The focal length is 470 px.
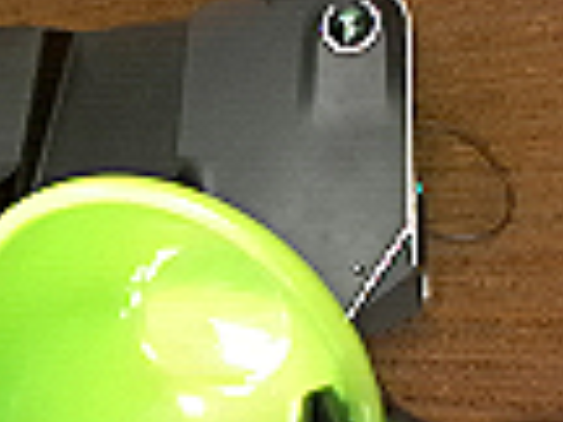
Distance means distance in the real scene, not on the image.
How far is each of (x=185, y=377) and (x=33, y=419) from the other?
46 mm

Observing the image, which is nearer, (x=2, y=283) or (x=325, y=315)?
(x=325, y=315)

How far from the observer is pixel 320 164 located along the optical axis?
1.457 feet

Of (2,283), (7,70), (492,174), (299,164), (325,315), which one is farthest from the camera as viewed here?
(492,174)

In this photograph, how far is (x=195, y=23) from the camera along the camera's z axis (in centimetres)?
50.5

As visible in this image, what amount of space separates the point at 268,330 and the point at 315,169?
29.8 cm

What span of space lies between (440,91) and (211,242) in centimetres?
55.8

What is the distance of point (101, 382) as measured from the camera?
0.498 ft

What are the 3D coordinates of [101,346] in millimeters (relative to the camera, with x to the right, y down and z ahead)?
(-60, 45, 157)

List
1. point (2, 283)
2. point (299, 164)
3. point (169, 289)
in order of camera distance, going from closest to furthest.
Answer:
1. point (2, 283)
2. point (169, 289)
3. point (299, 164)

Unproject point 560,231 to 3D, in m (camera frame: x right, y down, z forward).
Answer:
(0.362, 0.027, 0.617)

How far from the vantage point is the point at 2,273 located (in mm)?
135

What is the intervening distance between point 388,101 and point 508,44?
292 millimetres

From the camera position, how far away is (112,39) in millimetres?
587

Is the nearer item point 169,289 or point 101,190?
point 101,190

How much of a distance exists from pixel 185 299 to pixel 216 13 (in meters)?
0.419

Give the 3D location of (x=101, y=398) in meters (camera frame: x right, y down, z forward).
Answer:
(-0.057, 0.059, 0.148)

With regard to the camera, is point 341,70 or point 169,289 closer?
point 169,289

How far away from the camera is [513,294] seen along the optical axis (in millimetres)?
631

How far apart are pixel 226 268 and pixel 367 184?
0.296m

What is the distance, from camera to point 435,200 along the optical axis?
0.715 metres

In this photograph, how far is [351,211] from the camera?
42.7 centimetres

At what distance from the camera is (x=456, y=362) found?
2.058 ft
